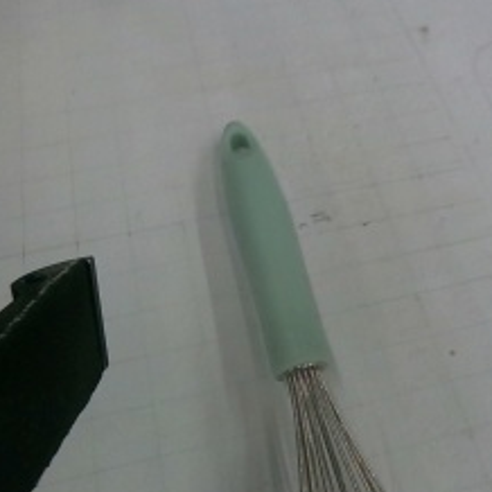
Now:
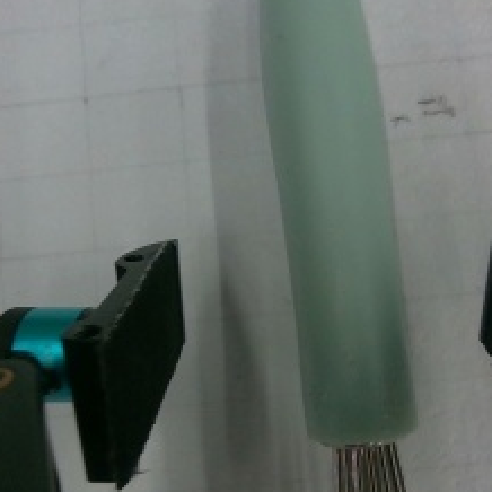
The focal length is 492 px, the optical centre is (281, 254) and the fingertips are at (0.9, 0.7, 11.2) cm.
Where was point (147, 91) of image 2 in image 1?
[164, 226]
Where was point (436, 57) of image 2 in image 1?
[317, 193]
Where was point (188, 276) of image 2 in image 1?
[194, 319]
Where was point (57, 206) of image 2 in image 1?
[116, 290]
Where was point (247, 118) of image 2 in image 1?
[220, 233]
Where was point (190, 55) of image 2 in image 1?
[186, 205]
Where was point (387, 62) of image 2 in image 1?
[292, 198]
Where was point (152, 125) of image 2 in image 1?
[168, 242]
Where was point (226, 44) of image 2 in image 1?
[205, 198]
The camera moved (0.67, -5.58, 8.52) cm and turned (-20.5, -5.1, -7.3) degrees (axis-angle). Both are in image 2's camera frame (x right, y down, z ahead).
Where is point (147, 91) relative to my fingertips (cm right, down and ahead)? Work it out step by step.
Same point in image 1: (164, 226)
Lens distortion: small
Corrected for the turn = (164, 226) rotated by (20.5, 5.1, 7.3) degrees = (218, 26)
Shift in x = 218 − 147 = 71 px
Pixels from centre = 218 − 281 = -63 px
Depth = (focal length × move right − pixels from centre × move ahead) ÷ shift = (492 × 0.67 − (-63) × 8.52) ÷ 71 = (329.64 − (-536.76)) ÷ 71 = 866.4 ÷ 71 = 12.2 cm
Right of the camera = (x − centre x) × depth ÷ focal length = (147 − 281) × 12.2 ÷ 492 = -3.3 cm
Down from the camera = (y − centre y) × depth ÷ focal length = (91 − 254) × 12.2 ÷ 492 = -4.0 cm
Offset = (right, down, depth) − fingertips = (-3.3, -4.0, 12.2) − (0.9, 0.7, 11.2) = (-4.2, -4.7, 1.0) cm
If I closed now, would that point be between the fingertips? no
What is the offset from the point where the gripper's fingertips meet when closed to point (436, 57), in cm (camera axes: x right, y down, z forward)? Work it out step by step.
Same point in image 1: (317, 193)
Lens distortion: small
Corrected for the turn = (317, 193) rotated by (20.5, 5.1, 7.3) degrees = (390, 5)
Shift in y = 5 − 57 = -52 px
Pixels from centre = 5 − 254 = -249 px
Depth = (focal length × move down − pixels from centre × move ahead) ÷ shift = (492 × (-5.58) − (-249) × 8.52) ÷ (-52) = (-2745.36 − (-2121.48)) ÷ (-52) = -623.88 ÷ (-52) = 12.0 cm
Right of the camera = (x − centre x) × depth ÷ focal length = (436 − 281) × 12.0 ÷ 492 = 3.8 cm
Down from the camera = (y − centre y) × depth ÷ focal length = (57 − 254) × 12.0 ÷ 492 = -4.8 cm
Offset = (right, down, depth) − fingertips = (3.8, -4.8, 12.0) − (0.9, 0.7, 11.2) = (2.9, -5.5, 0.8) cm
If I closed now, would that point be between the fingertips? no
